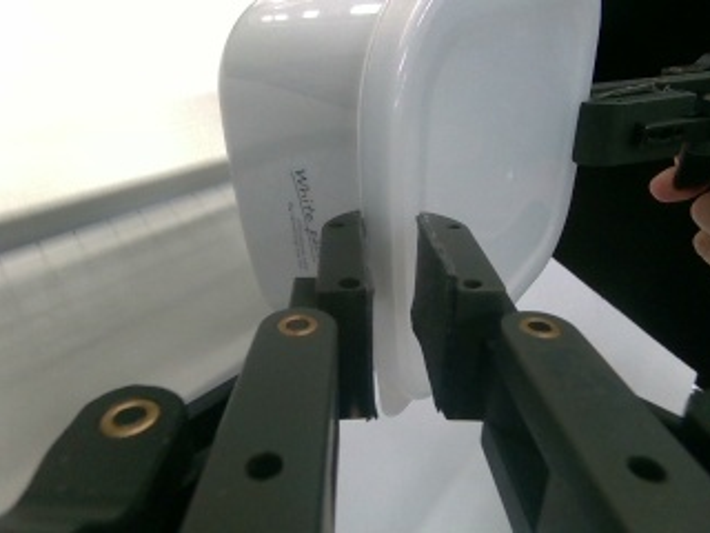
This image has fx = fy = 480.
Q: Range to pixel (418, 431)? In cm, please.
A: about 36.8 cm
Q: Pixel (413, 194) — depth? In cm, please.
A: about 12.4 cm
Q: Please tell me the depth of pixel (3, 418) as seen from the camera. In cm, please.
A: about 26.3 cm
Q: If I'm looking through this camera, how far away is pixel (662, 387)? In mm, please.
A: about 501 mm
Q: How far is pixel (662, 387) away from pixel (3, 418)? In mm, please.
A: about 570 mm
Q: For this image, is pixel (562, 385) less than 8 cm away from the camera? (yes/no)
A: yes
